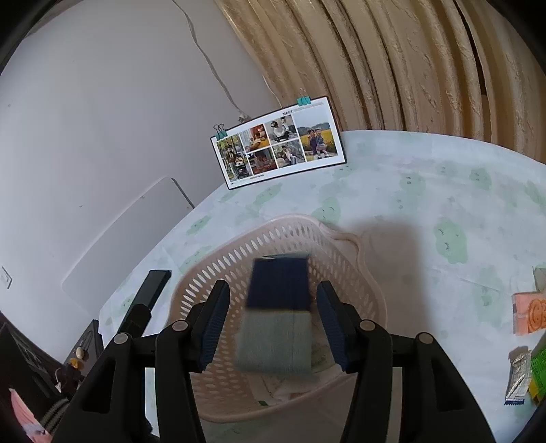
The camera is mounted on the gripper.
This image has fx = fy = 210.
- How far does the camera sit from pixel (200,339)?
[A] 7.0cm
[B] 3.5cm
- [A] 7.0cm
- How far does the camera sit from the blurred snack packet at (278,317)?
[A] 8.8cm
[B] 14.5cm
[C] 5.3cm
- [B] 14.5cm
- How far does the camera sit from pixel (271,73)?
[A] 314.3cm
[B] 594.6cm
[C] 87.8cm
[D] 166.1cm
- [C] 87.8cm
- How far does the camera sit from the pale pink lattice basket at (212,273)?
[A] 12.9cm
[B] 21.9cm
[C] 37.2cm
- [B] 21.9cm
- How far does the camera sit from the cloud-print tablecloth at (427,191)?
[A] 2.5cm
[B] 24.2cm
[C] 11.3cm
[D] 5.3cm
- [B] 24.2cm
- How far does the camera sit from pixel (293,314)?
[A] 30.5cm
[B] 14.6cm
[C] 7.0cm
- [B] 14.6cm
